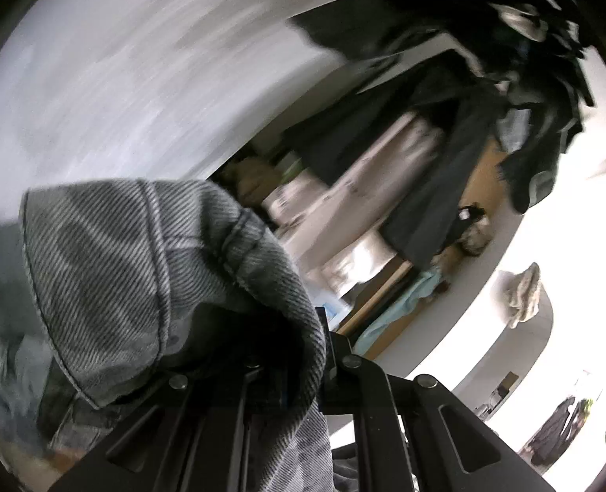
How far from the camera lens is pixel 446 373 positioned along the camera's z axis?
0.738 m

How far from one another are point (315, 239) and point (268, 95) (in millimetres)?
572

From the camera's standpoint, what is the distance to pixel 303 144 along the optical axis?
2.264 feet

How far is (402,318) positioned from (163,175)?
3.708ft

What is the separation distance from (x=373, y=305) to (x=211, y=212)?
1.077 m

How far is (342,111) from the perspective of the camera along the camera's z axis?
0.701 meters

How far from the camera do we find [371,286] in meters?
1.079

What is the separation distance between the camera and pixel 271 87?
75.3 centimetres

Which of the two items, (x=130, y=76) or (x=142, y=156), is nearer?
(x=130, y=76)

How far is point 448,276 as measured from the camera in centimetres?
98.7

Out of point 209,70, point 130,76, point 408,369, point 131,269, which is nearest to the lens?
point 131,269

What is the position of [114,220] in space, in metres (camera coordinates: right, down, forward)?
(-0.068, -0.010, 0.068)

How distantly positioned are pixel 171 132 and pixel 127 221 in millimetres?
690

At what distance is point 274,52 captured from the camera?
61.6cm

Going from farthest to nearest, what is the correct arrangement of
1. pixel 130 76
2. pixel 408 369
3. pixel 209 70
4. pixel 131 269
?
pixel 408 369
pixel 209 70
pixel 130 76
pixel 131 269

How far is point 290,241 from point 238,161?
490mm

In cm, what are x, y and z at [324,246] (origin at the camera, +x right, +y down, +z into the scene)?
(6.9, 0.2, 79.4)

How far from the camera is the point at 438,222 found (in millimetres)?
687

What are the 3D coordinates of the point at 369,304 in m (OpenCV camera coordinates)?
(0.301, 0.267, 1.053)

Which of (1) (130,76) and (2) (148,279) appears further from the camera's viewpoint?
(1) (130,76)

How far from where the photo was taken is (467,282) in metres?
0.833

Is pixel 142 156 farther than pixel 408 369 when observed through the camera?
No

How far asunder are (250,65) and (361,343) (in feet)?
3.844
